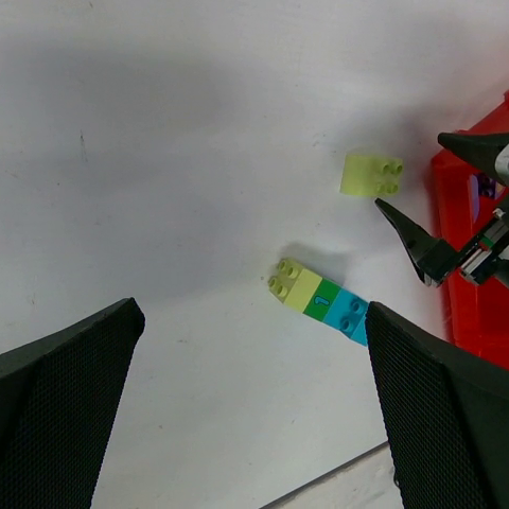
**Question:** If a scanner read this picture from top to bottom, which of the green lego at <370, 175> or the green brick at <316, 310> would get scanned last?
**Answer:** The green brick

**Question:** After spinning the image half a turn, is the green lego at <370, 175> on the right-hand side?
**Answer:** No

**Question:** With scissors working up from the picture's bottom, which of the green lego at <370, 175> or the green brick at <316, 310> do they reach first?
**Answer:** The green brick

